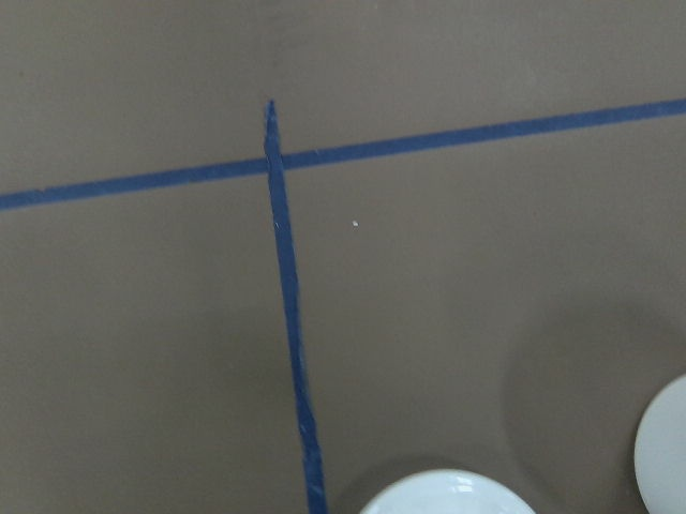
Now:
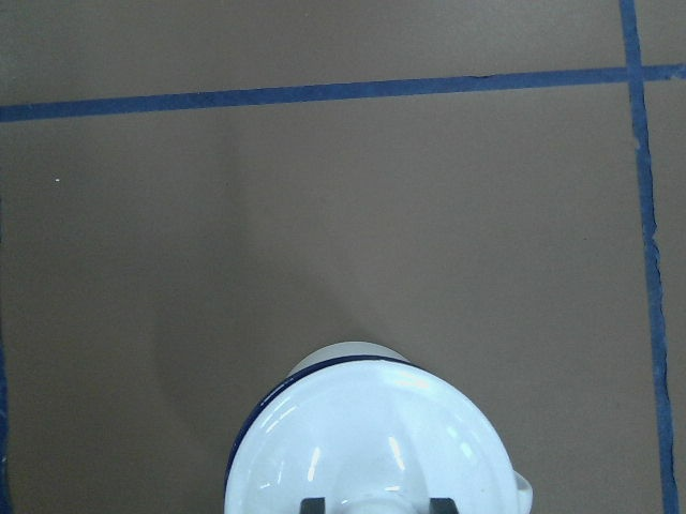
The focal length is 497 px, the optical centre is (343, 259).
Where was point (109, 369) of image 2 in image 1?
[435, 430]
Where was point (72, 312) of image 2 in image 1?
[385, 367]
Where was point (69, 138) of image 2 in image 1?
[361, 181]
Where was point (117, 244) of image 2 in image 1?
[426, 288]
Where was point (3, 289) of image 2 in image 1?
[306, 348]
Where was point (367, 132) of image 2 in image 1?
[666, 151]
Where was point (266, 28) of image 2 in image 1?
[546, 59]
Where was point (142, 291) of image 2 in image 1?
[459, 337]
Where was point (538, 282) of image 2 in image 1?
out of view
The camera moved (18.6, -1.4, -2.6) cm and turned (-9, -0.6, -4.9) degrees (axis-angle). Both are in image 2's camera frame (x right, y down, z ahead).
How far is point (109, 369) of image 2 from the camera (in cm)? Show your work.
In image 1: (435, 430)
Lens distortion: small
Corrected for the turn = (435, 430) rotated by (9, 0.6, 4.9) degrees = (425, 354)
Disparity in x = 425 - 109 = 316 px
Pixels from centre = 425 - 343 = 82 px
Depth = (focal length * move right - pixels from centre * move ahead) / disparity = (497 * 18.6 - 82 * (-2.6)) / 316 = (9244.2 - (-213.2)) / 316 = 9457.4 / 316 = 29.9 cm
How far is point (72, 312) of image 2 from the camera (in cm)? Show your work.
In image 1: (385, 367)
Lens distortion: small
Corrected for the turn = (385, 367) rotated by (9, 0.6, 4.9) degrees = (383, 291)
Disparity in x = 383 - 72 = 311 px
Pixels from centre = 383 - 343 = 40 px
Depth = (focal length * move right - pixels from centre * move ahead) / disparity = (497 * 18.6 - 40 * (-2.6)) / 311 = (9244.2 - (-104)) / 311 = 9348.2 / 311 = 30.1 cm
